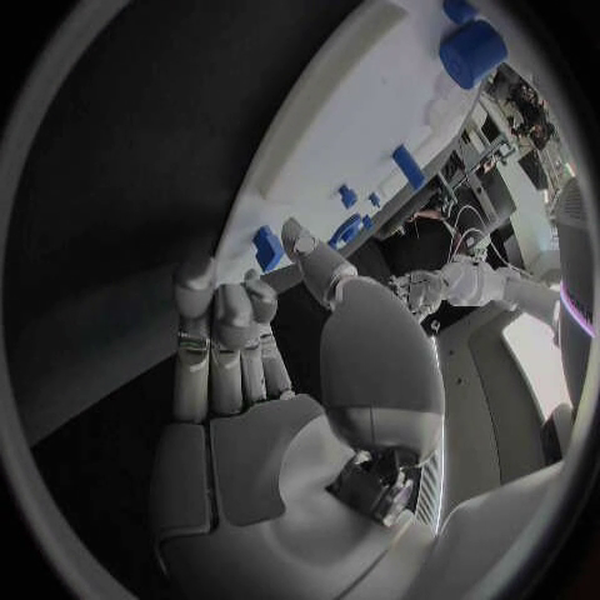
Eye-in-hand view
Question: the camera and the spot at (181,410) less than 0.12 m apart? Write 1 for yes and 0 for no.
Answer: 1

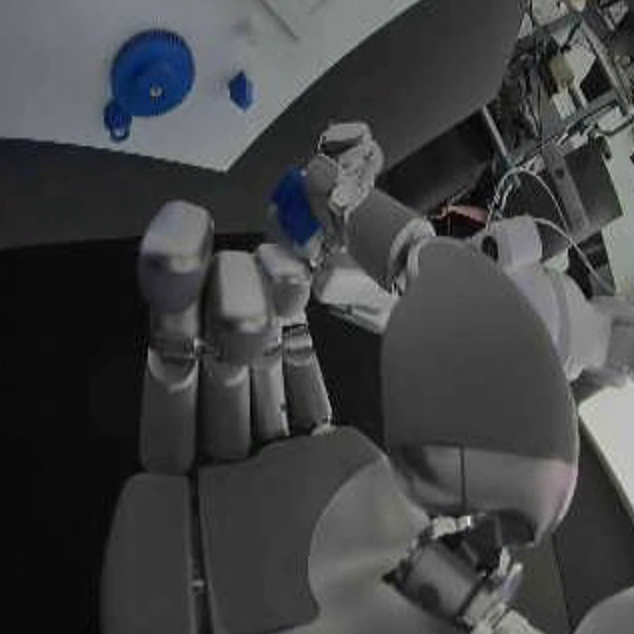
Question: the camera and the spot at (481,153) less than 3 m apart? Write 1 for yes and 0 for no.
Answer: 1

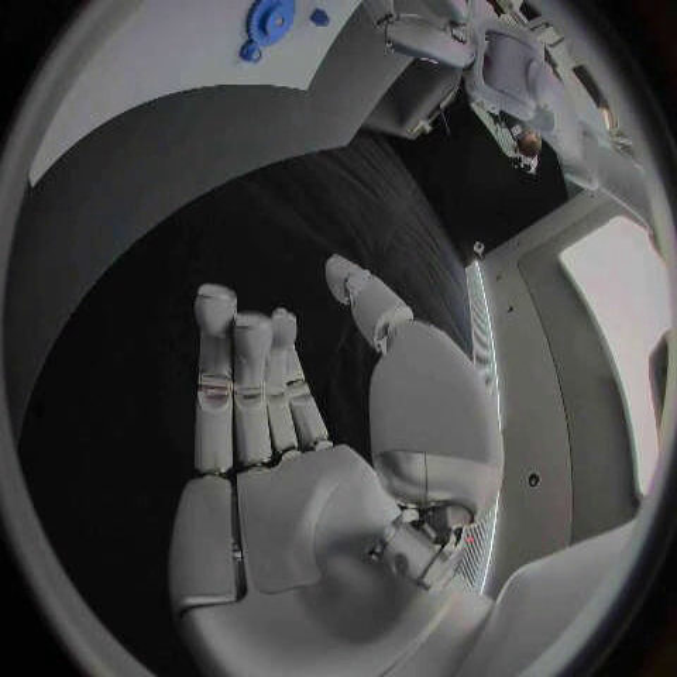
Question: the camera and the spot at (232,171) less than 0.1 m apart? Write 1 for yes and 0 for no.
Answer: 0

